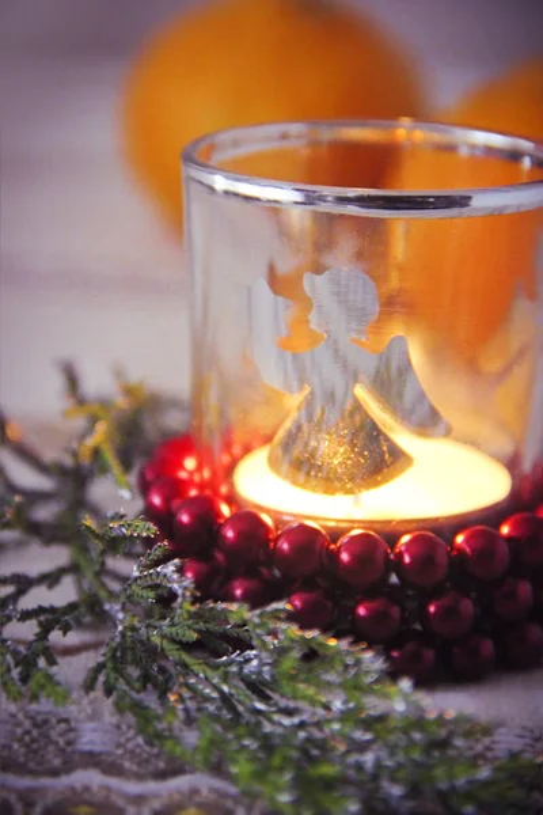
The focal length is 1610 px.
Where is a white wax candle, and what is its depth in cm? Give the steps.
Pixel: (394, 500)
Endpoints: (239, 495), (511, 481)
Apparent size = √((511 - 239)² + (495 - 481)²) = 272 px
Actual size ≈ 3.6 cm
Depth = focal length · actual size / apparent size = 1610 · 3.6 / 272 = 21.3 cm
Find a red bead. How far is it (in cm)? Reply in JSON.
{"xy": [197, 524], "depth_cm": 21.3}
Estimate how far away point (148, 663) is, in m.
0.193
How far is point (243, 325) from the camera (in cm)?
21.5
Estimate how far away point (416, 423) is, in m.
0.209
